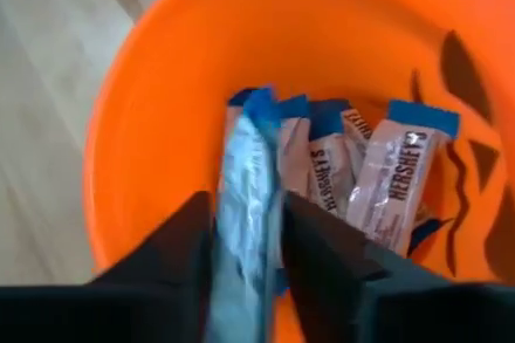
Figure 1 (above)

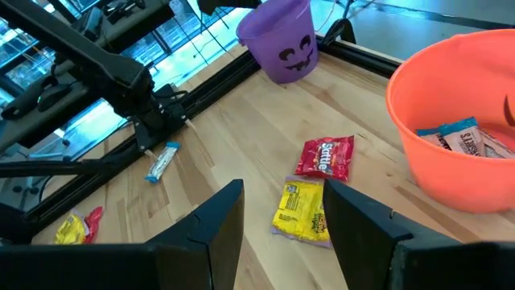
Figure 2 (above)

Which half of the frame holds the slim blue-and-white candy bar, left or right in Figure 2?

Left

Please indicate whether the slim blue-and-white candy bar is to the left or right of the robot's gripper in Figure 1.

Right

